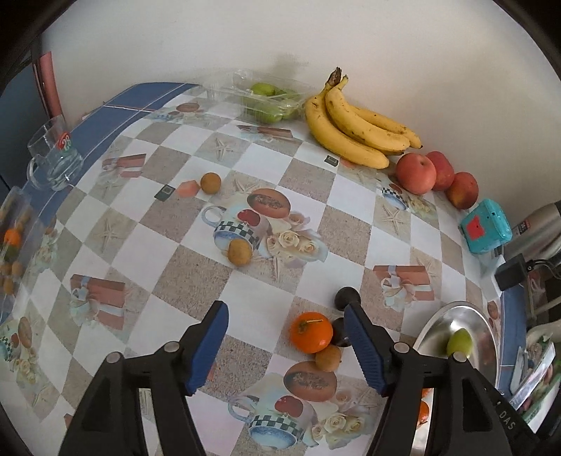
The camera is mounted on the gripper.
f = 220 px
Please report the distance between the lens and the spot at pixel (169, 243). Measure in centimeters. Roughly is fine. Estimated at 21 cm.
Looking at this photo, would you say the small brown fruit near (328, 357) is nearer to the camera than the bowl near (441, 319)? yes
Find the distance between the small brown fruit near (328, 357) and the bowl near (441, 319). Measure in centimeters. Roughly is fine. Around 15 cm, point to point.
